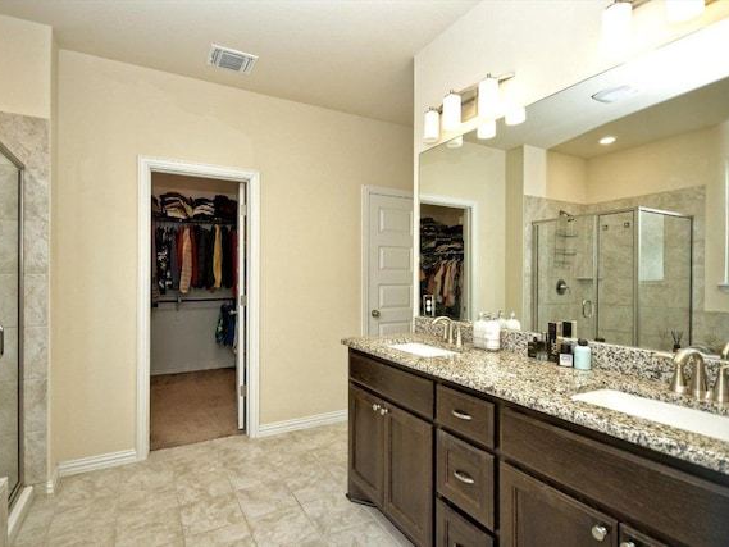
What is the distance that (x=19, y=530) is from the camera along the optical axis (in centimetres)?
198

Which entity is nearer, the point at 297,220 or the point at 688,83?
the point at 688,83

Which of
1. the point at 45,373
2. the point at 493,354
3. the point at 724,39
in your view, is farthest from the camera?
the point at 45,373

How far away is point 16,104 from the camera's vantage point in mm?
2275

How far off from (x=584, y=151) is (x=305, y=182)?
7.21 feet

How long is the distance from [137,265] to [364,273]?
1.80 meters

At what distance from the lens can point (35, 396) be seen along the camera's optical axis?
7.54 feet

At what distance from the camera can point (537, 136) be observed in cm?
196

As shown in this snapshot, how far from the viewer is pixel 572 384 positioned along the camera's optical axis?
1.39 metres

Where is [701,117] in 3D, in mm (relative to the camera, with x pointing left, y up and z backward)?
(-1116, 519, -1396)

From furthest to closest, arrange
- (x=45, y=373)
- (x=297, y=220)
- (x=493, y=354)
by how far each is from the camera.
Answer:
1. (x=297, y=220)
2. (x=45, y=373)
3. (x=493, y=354)

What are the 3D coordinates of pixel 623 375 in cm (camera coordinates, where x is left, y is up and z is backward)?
(-95, -38, -153)

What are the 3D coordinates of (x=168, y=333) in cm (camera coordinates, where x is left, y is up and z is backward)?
(258, -79, -528)

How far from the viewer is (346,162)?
142 inches

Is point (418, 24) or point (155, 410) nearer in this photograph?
point (418, 24)

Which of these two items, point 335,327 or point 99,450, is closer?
point 99,450

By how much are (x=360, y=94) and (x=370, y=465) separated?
2654 mm

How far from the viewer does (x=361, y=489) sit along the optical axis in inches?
86.1

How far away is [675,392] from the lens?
50.8 inches

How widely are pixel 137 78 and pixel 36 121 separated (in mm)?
752

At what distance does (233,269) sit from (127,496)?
10.7ft

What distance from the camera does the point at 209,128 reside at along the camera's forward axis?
303cm

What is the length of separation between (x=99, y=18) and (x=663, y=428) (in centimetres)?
312
